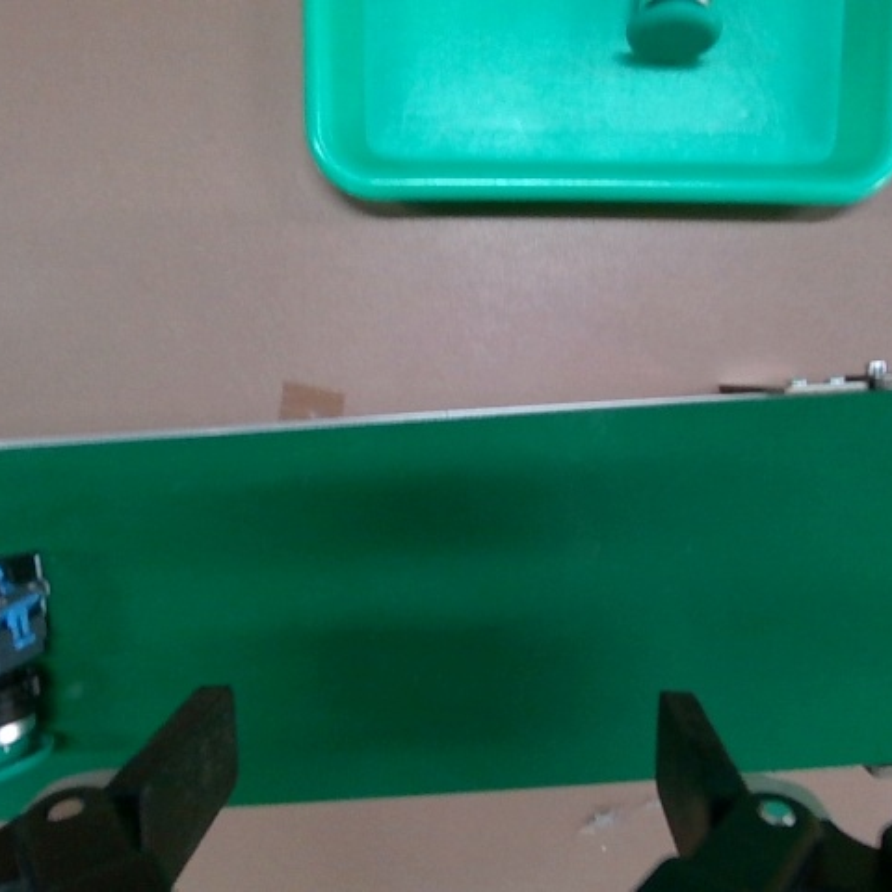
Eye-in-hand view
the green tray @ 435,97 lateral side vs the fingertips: left
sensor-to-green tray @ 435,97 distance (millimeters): 317
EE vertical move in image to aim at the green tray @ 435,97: up
